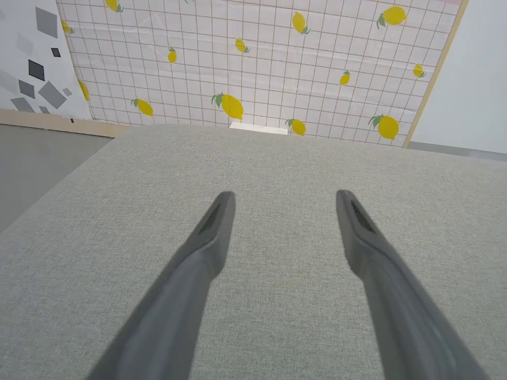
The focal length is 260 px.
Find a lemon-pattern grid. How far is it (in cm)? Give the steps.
Location: (314, 67)
Opposite edges: (76, 73), (432, 73)
Size in the image = 432 - 76 = 356 px
Real size: about 127.5 cm
Depth = focal length * real size / size in the image = 260 * 127.5 / 356 = 93.1 cm
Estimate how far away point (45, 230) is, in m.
0.26
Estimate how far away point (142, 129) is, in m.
0.47
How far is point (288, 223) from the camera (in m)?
0.29
